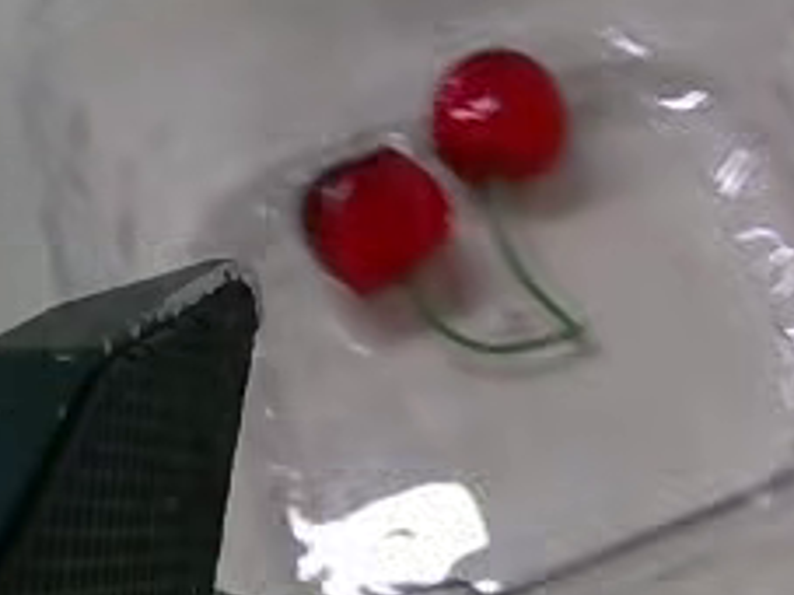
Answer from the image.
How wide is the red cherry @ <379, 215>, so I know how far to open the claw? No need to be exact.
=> That'd be about 0.03 meters.
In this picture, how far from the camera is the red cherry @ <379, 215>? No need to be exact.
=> 0.28 meters from the camera.
